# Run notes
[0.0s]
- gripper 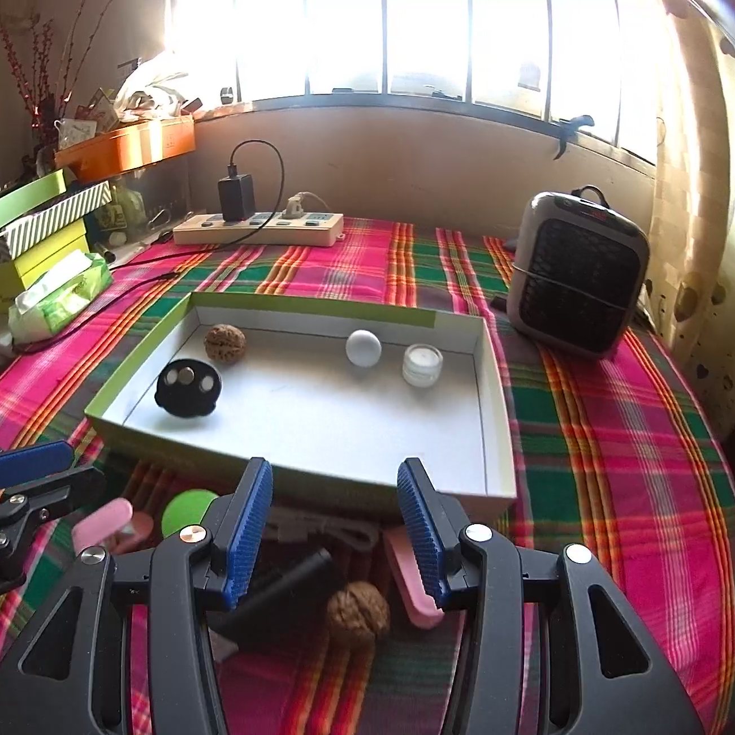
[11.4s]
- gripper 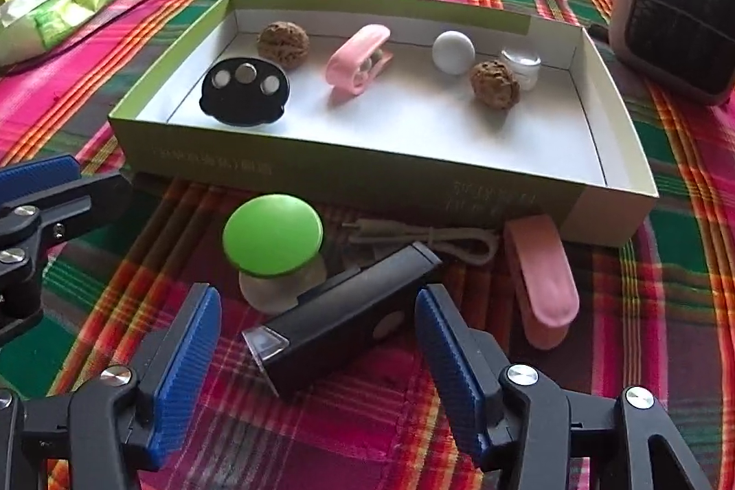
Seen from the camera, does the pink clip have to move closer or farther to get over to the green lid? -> closer
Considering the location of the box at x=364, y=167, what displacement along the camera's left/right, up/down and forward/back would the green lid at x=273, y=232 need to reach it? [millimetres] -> right 32, up 22, forward 19
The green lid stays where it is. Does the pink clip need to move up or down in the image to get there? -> down
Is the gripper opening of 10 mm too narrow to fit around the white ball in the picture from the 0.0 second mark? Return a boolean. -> true
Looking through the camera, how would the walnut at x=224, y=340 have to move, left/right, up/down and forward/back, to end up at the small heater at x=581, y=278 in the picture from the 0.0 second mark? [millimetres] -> right 274, up 52, back 25
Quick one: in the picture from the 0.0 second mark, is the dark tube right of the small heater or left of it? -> left
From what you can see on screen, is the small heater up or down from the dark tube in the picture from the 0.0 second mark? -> up
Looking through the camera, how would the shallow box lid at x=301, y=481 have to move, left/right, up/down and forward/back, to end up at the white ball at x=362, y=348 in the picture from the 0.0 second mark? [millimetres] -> right 36, up 68, forward 88
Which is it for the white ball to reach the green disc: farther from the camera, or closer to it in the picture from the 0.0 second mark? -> closer
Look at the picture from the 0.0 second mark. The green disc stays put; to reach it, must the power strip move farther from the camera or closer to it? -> closer
